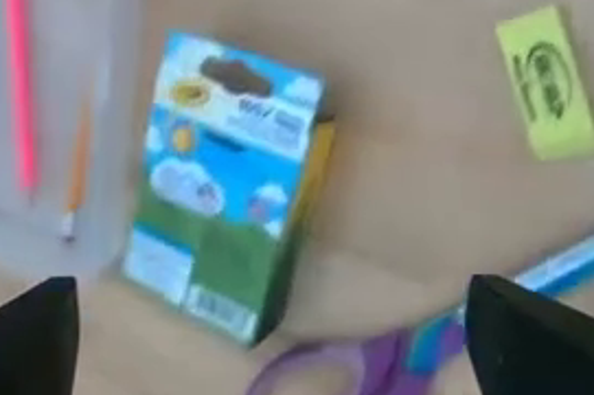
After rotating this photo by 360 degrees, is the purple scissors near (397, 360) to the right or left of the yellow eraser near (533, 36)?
Left
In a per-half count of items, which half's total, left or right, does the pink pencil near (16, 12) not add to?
Right
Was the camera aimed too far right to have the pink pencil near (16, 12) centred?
Yes
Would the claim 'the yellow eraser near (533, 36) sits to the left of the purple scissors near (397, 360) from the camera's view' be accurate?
No
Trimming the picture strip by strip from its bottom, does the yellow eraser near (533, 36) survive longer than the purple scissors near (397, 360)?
Yes
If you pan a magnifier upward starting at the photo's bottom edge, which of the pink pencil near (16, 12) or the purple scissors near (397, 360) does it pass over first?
The purple scissors
